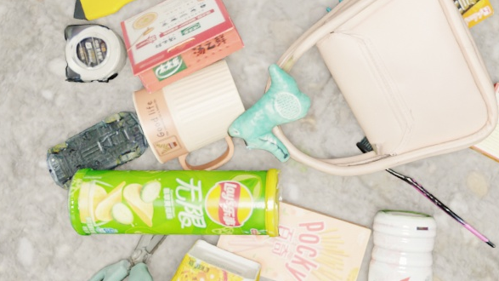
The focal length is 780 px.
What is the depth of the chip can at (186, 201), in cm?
81.5
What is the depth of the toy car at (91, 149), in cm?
86.5
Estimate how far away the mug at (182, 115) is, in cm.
84.7
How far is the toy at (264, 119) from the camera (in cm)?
80.4
